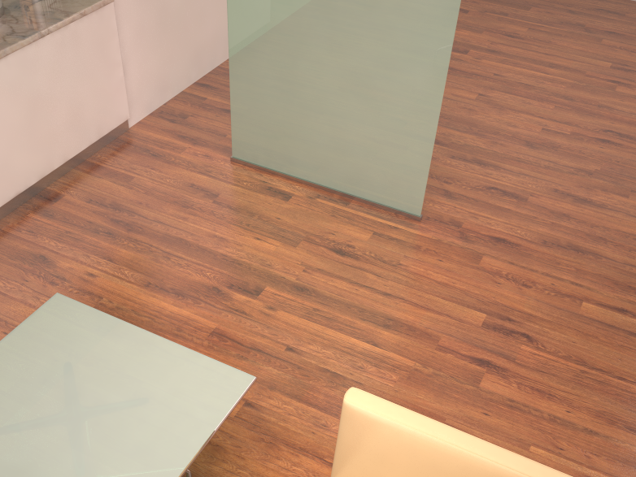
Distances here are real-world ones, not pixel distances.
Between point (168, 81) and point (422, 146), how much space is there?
216 cm

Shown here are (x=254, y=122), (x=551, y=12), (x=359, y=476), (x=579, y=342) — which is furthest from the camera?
(x=551, y=12)

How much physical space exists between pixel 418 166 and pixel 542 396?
1513 mm

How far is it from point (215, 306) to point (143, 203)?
103 cm

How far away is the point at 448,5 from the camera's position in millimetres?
3644

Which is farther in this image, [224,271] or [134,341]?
[224,271]

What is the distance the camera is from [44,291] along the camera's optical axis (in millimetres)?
3704

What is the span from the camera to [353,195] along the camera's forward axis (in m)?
4.50

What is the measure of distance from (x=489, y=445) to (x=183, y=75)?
413cm

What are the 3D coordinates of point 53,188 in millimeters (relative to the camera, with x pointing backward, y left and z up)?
(-4447, 1631, 304)

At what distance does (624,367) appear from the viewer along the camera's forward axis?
11.4 feet

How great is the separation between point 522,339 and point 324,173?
1.62 metres

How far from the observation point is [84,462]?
7.35 ft

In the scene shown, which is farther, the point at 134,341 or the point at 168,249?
the point at 168,249

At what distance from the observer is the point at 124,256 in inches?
156

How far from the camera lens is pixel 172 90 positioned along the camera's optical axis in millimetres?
5425

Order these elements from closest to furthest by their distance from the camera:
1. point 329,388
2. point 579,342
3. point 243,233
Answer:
point 329,388 → point 579,342 → point 243,233

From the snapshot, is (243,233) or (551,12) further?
(551,12)

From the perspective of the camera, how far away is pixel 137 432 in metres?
2.35

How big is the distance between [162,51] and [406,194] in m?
2.09

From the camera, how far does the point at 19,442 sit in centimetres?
229

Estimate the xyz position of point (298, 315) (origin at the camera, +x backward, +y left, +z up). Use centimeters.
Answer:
(-366, 10, -40)

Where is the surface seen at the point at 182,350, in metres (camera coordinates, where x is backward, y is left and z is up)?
(-2.66, 0.51, -0.42)
